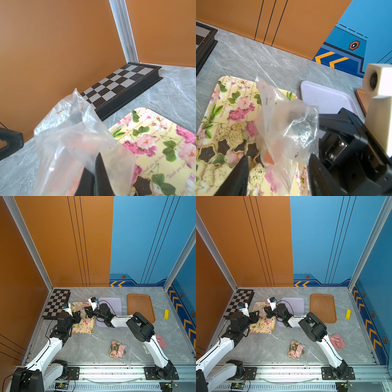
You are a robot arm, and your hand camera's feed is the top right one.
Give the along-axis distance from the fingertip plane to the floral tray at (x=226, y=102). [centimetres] 17.5
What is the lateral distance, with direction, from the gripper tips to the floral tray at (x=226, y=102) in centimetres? left by 12.1
